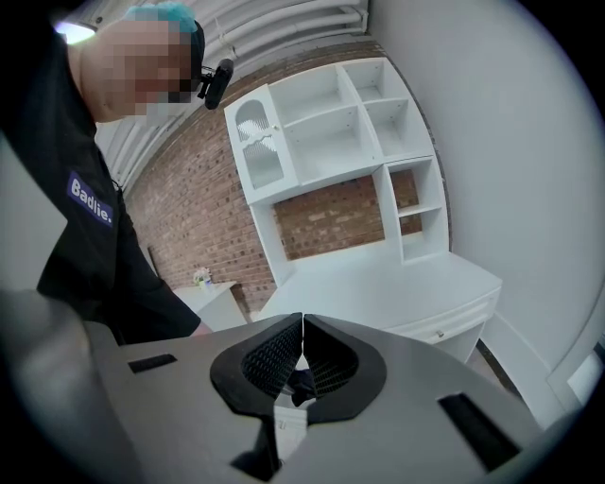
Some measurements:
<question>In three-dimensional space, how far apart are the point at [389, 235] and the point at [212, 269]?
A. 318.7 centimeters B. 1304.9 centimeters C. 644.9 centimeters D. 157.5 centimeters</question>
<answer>D.</answer>
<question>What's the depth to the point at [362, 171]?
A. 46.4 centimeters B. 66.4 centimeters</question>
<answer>B.</answer>
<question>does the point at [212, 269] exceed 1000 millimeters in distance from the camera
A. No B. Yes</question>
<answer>B.</answer>
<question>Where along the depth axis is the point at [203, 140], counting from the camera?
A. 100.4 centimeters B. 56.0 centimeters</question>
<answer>A.</answer>
